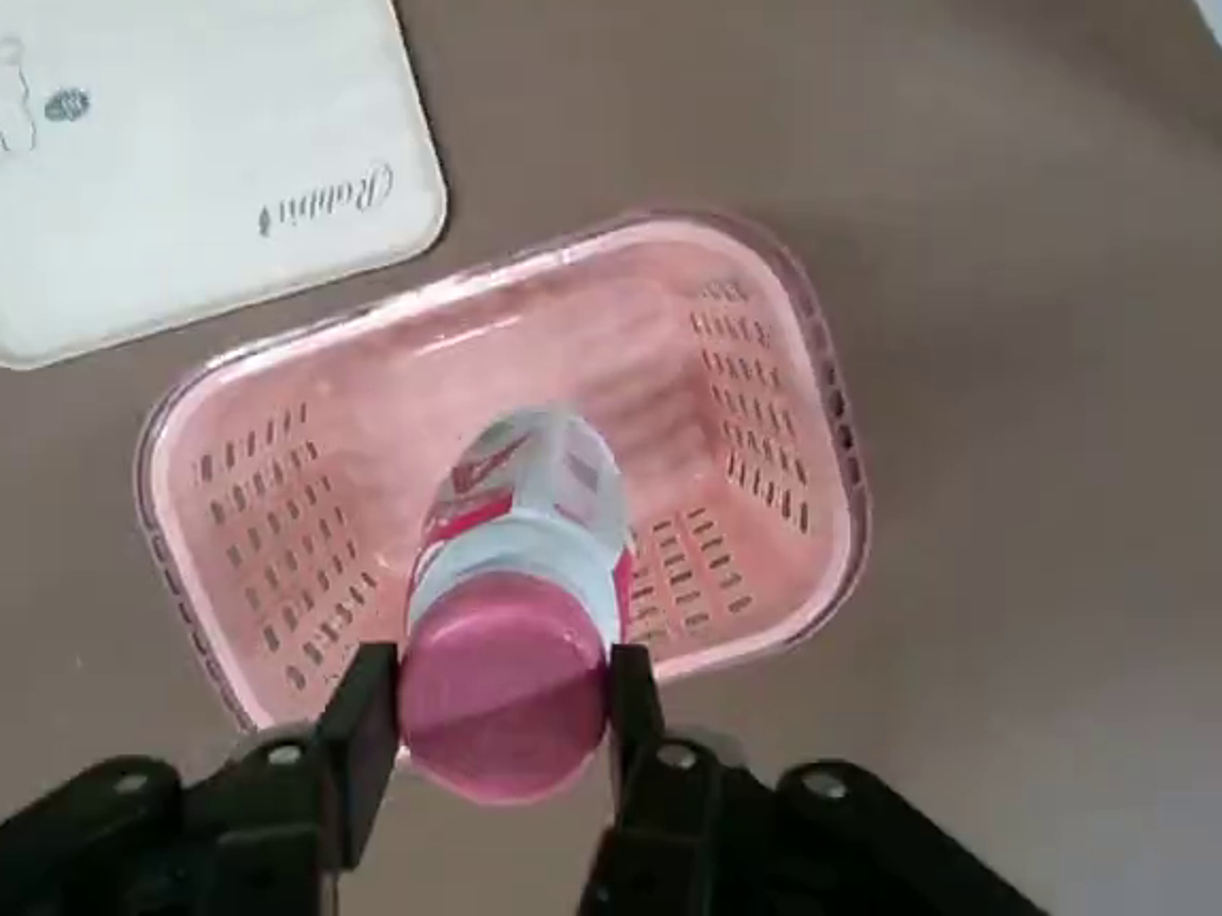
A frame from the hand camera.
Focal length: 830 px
I'm about to grab the bottle at (515,619). How wide is it?
Answer: Approx. 4.2 centimetres.
In this image, which is closer: the pink basket at (294,464) or the bottle at (515,619)?
Answer: The bottle.
